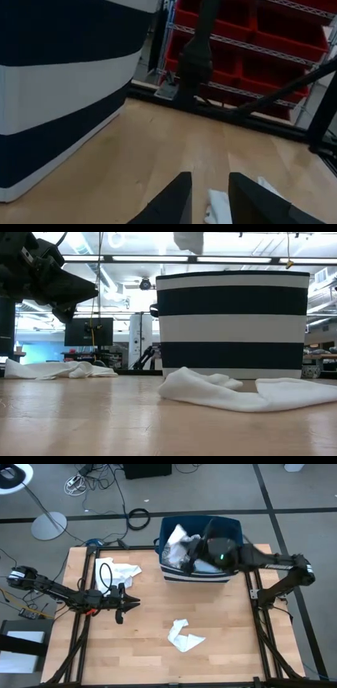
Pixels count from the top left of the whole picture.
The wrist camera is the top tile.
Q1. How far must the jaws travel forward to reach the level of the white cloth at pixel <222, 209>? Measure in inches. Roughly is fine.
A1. About 8 in along the axis.

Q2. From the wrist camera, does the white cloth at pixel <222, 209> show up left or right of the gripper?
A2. Should be right.

